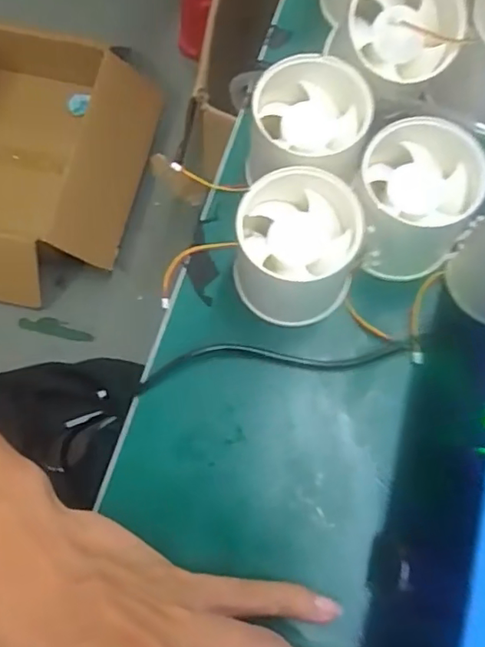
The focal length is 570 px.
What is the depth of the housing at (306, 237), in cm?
25.5
